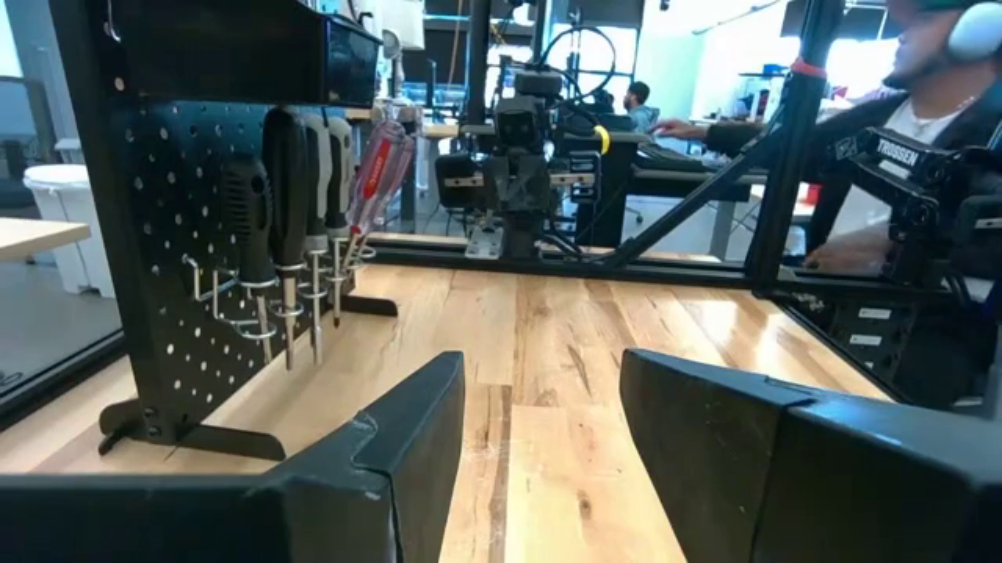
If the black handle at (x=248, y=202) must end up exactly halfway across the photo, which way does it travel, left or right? Right
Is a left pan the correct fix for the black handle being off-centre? Yes
